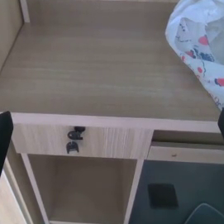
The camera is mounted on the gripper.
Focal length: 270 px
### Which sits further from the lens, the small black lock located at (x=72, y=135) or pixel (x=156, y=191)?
pixel (x=156, y=191)

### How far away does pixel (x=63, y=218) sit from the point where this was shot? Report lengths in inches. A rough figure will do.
~36 inches

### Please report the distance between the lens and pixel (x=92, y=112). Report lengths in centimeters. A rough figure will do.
~48 centimeters

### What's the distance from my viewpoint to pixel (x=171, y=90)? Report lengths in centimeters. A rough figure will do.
~54 centimeters

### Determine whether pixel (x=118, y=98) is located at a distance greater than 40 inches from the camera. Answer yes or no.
no

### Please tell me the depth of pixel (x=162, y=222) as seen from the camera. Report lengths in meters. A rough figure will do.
~1.03 meters

